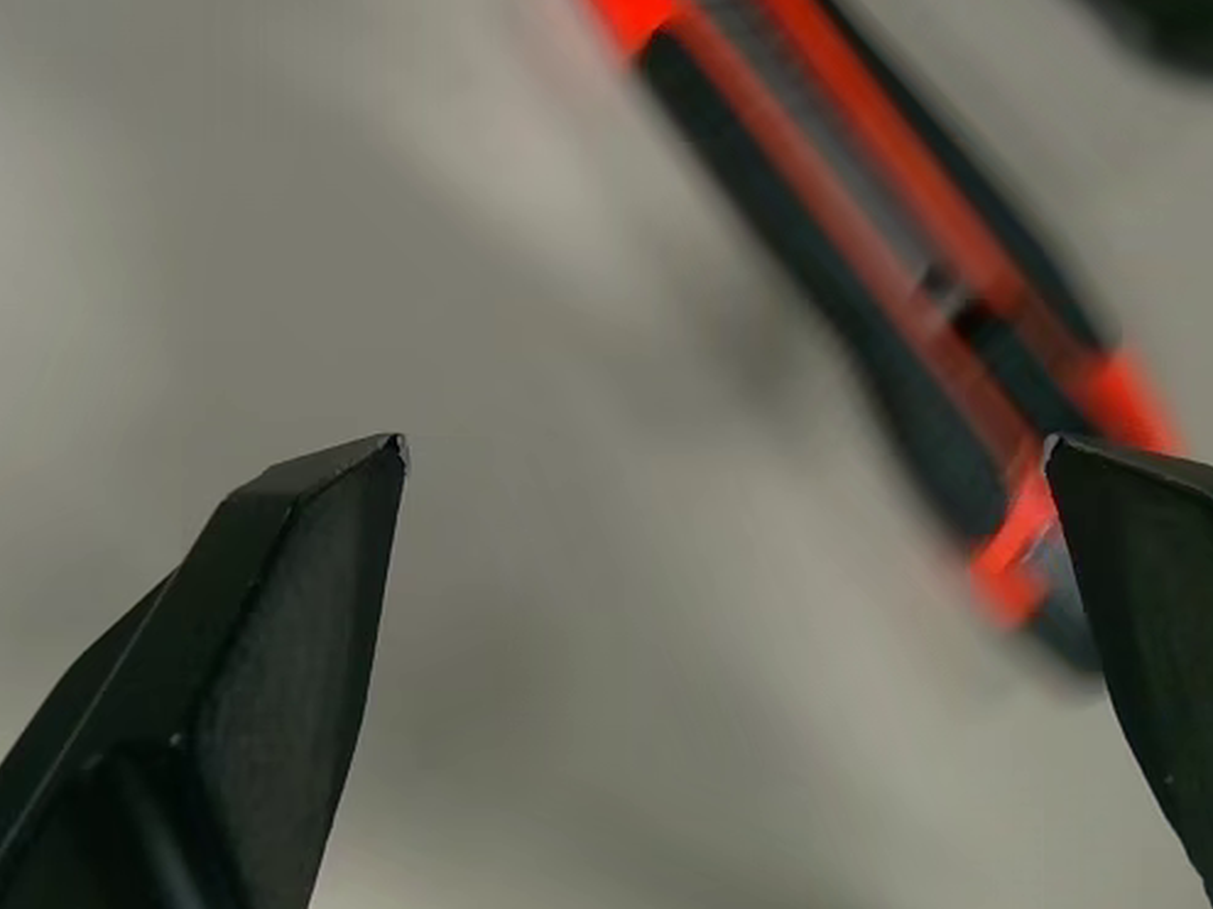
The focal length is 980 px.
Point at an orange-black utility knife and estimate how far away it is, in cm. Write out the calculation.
Position in the image: (981, 354)
Edge pixels: (783, 263), (965, 142)
Apparent span = √((965 − 783)² + (263 − 142)²) = 219 px
Actual span ≈ 2.6 cm
Distance = focal length × actual span / apparent span = 980 × 2.6 / 219 = 11.6 cm
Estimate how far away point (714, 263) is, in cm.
12.2
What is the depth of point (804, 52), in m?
0.108
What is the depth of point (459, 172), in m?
0.114
